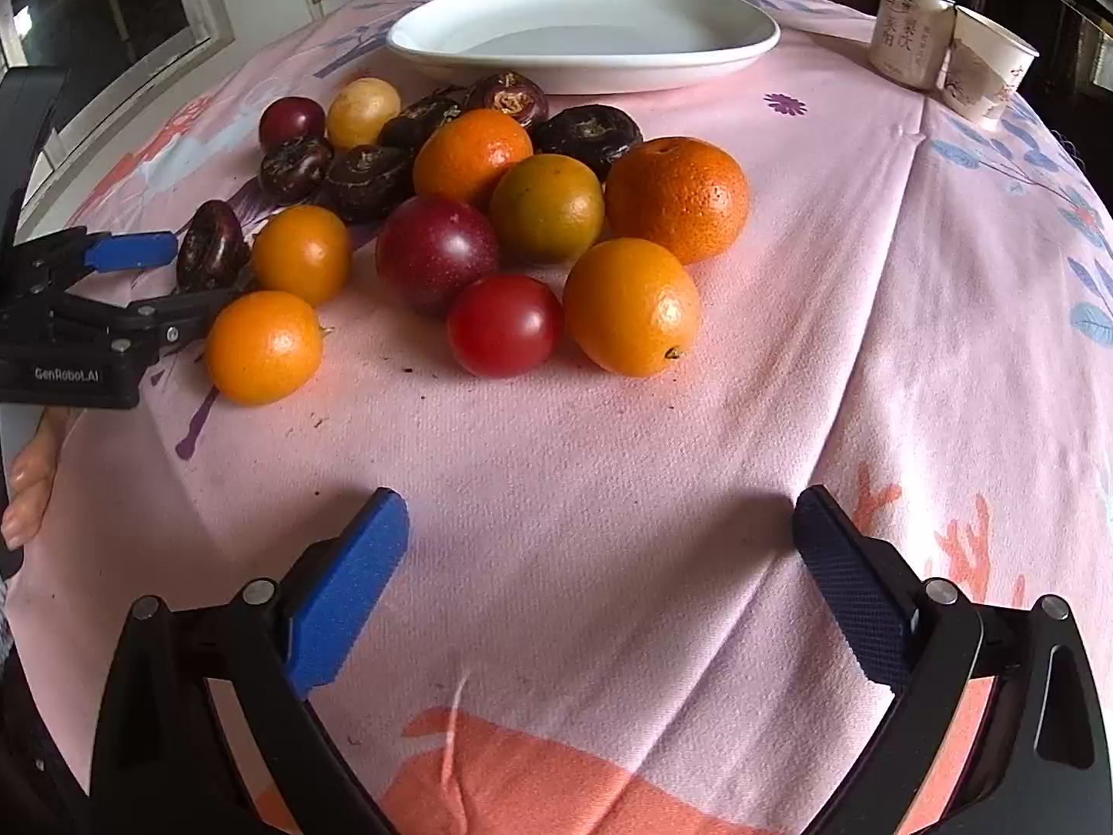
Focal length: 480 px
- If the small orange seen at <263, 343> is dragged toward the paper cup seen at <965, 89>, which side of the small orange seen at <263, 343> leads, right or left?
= right
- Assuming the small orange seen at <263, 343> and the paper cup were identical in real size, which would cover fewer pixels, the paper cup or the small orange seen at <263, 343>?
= the paper cup
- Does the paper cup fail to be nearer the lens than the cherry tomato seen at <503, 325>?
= yes
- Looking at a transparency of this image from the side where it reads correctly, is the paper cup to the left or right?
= right
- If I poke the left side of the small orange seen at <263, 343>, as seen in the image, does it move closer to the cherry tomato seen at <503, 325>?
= yes
